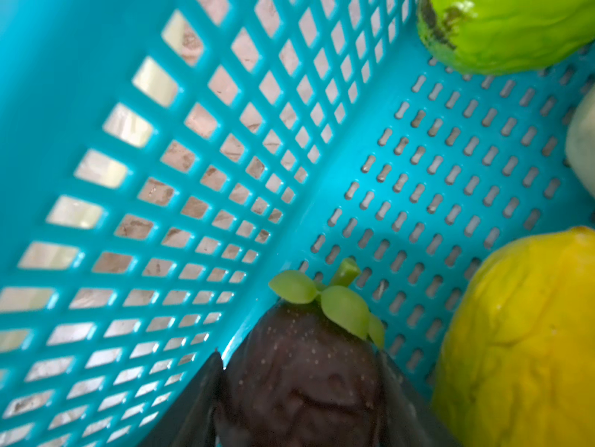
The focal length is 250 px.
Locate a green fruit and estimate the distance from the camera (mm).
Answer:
(518, 30), 78 mm

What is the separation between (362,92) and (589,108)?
0.265 ft

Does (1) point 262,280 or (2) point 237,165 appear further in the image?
(1) point 262,280

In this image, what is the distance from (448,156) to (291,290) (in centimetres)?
9.4

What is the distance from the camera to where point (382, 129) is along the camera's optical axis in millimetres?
125

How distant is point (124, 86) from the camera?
0.163ft

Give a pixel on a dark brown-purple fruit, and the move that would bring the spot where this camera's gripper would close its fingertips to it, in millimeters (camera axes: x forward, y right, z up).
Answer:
(302,386), offset (-26, 2, 8)

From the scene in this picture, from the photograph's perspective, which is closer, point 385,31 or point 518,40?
point 518,40

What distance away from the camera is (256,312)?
0.13m

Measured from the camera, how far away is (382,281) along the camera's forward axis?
119 mm

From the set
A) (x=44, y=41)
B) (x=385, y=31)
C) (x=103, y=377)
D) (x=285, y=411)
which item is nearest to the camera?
(x=44, y=41)

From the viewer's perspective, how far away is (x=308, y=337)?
76 millimetres

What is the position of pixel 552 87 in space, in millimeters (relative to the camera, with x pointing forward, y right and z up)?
(110, 114, 57)

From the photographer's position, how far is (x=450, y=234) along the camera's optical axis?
113 mm

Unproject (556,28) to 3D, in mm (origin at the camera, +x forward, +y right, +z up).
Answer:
(78, 82, 58)

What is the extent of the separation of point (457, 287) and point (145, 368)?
13.5 cm

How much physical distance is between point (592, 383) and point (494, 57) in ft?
0.31

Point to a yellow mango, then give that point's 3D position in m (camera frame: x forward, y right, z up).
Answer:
[550, 339], at (0.065, 0.066, -0.029)

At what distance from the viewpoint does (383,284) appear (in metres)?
0.12

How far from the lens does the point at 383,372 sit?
0.08 metres
